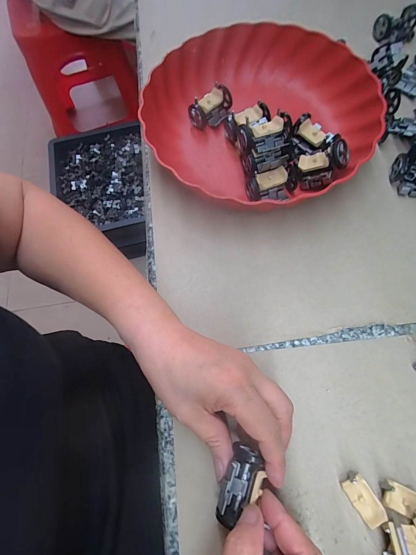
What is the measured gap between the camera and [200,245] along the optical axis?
0.30 m

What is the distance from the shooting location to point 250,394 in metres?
0.19

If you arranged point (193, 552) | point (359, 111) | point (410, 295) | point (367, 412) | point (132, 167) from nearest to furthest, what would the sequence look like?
point (193, 552)
point (367, 412)
point (410, 295)
point (359, 111)
point (132, 167)

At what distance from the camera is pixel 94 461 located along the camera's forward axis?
0.868 ft

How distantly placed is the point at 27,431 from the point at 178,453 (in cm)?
11.5

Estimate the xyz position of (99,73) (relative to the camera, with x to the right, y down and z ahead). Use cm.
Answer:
(-55.1, -103.3, 148.8)

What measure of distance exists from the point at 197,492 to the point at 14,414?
144mm

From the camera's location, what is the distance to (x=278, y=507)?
0.616 feet

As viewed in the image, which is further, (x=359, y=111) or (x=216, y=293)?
(x=359, y=111)

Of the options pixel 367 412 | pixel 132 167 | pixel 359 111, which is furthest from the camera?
pixel 132 167

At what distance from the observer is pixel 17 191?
0.27 meters

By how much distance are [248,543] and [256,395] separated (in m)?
0.08

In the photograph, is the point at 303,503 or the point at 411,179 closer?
the point at 303,503

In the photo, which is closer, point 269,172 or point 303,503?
point 303,503

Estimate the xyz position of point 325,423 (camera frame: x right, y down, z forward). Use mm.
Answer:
(96, 120, 241)

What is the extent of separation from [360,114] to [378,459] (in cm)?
33.5

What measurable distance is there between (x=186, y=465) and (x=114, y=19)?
1129mm

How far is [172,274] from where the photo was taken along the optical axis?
0.29 meters

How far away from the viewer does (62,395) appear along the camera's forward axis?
0.769 feet

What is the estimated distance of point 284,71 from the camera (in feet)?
1.23

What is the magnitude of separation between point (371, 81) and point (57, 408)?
0.43m

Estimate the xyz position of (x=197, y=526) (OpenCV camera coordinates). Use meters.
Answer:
(-0.008, 0.184, 0.217)

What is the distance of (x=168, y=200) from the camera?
1.067ft
